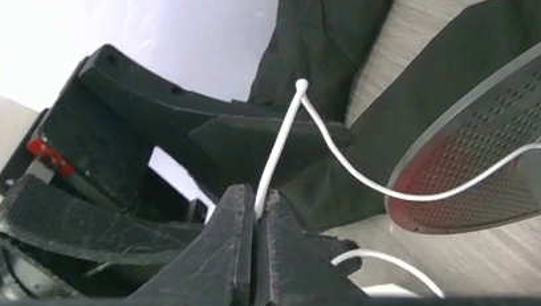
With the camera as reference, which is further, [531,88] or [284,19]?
[284,19]

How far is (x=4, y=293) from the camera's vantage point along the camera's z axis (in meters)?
0.247

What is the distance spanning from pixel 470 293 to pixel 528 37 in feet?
0.638

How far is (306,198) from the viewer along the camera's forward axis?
1.853 ft

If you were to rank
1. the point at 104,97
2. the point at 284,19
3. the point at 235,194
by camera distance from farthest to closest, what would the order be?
the point at 284,19 → the point at 104,97 → the point at 235,194

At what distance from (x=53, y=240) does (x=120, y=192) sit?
0.055m

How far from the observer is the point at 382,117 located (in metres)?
0.504

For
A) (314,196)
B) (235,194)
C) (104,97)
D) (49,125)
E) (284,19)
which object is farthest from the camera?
(284,19)

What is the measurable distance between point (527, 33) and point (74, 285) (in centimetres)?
32.2

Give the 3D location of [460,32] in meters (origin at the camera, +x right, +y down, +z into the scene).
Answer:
(0.142, -0.090, 0.425)

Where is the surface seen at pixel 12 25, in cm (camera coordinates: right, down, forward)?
(-26.8, -13.3, 58.8)

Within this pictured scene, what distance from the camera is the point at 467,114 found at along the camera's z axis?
0.188m

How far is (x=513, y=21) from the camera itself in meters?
0.384

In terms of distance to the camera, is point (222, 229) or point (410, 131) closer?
point (222, 229)

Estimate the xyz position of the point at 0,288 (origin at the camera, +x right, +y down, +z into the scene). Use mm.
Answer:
(-116, 58, 246)

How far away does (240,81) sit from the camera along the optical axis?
2.434 feet

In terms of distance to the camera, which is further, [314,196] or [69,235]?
[314,196]

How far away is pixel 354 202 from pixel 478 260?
132 millimetres

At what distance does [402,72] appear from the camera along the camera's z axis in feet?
1.581

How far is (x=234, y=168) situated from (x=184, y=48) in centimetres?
44.8

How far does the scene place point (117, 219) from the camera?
201 mm

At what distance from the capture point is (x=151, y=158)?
0.858 feet

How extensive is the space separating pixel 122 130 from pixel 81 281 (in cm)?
7.8
